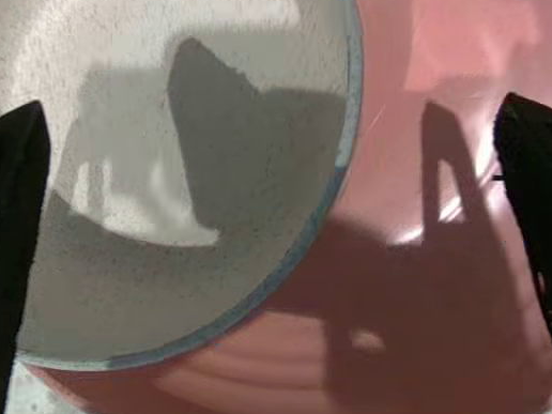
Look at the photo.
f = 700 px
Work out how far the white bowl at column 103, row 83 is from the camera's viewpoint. Depth: 182 mm.
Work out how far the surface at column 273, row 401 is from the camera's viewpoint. Depth: 177 mm.
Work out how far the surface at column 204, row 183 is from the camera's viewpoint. Depth: 176 mm.
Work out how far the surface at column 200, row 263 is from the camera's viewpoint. Depth: 172 mm.
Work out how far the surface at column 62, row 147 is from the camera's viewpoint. Depth: 184 mm.
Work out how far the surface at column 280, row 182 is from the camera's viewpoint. Depth: 169 mm.
